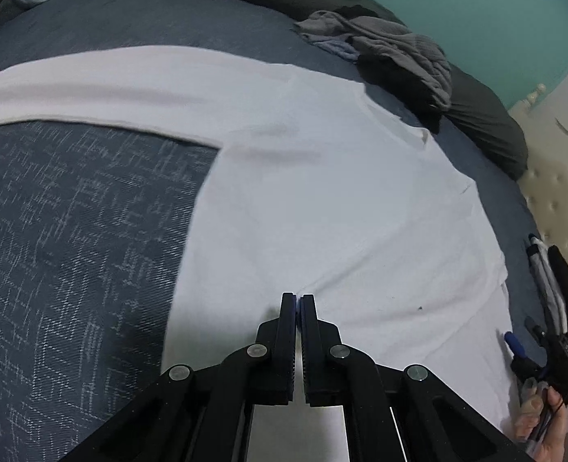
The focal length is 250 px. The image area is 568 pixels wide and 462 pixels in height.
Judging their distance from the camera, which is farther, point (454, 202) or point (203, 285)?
point (454, 202)

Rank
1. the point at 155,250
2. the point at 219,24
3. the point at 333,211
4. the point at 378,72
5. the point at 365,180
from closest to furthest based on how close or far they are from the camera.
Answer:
the point at 155,250
the point at 333,211
the point at 365,180
the point at 219,24
the point at 378,72

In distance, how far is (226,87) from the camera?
0.212m

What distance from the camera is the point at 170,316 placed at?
0.385 ft

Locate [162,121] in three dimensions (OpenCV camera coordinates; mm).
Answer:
(-94, -83, 163)

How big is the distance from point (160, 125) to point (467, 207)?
473 mm

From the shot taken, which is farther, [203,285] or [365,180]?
[365,180]

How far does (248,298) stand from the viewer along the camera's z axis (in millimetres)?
140

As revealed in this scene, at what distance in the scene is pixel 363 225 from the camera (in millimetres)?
208

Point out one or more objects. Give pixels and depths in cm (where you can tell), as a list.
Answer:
- white shirt [335,209]: 20.2 cm
- bed cover [71,241]

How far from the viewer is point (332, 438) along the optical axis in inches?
4.51

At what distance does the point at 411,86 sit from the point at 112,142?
0.627 m

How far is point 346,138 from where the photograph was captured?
26.7 centimetres

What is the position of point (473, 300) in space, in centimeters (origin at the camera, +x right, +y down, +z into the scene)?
(24.2, 8.9, 24.7)

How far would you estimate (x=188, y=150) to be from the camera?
170 millimetres

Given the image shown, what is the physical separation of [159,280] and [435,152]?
0.503 metres

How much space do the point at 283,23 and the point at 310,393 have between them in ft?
2.240

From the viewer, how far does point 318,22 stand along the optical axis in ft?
1.473
